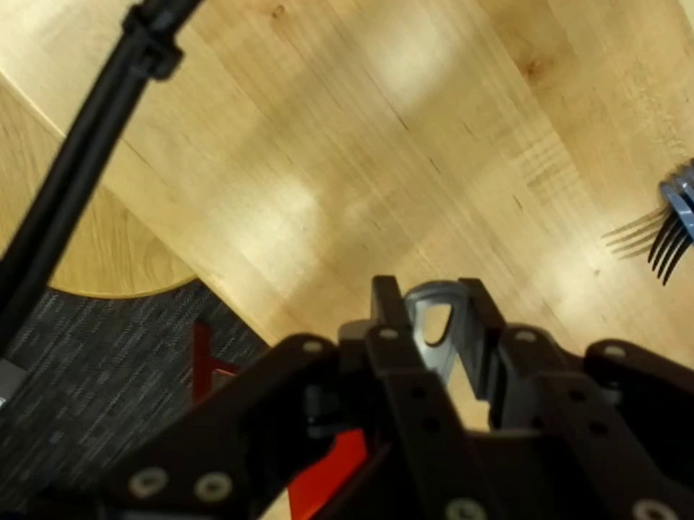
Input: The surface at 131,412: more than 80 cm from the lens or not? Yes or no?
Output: yes
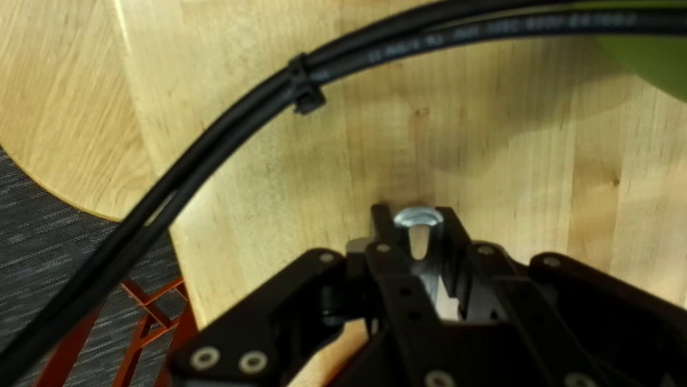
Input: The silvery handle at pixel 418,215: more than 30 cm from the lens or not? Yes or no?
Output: no
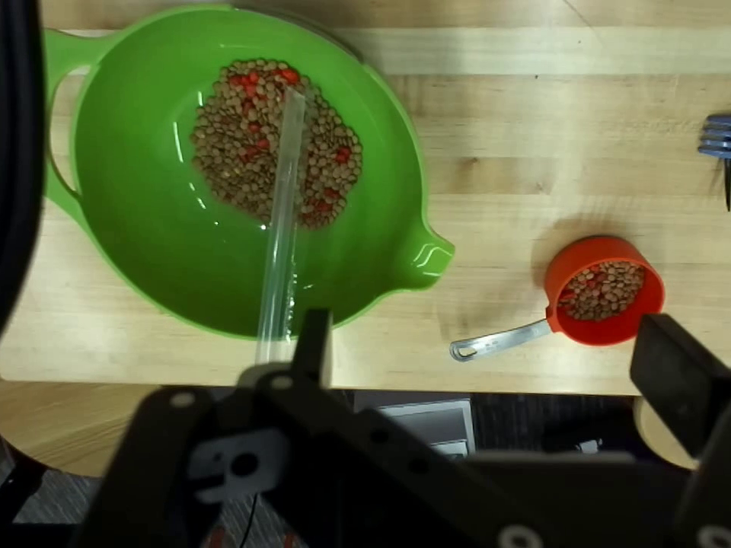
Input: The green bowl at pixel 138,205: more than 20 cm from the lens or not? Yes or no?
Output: yes
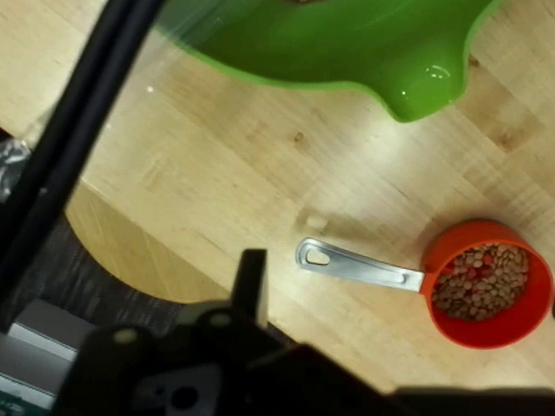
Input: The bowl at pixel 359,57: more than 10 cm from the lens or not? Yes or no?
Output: yes
